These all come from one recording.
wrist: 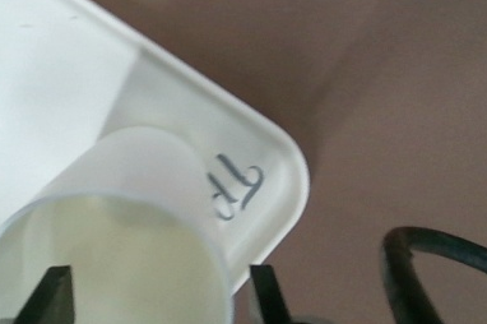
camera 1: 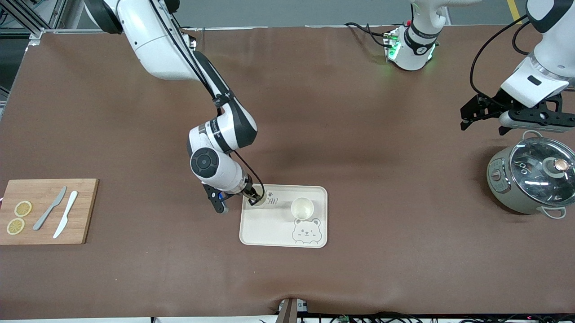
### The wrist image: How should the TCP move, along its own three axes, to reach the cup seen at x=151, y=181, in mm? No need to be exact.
left by 1 millimetre, up by 39 millimetres, back by 10 millimetres

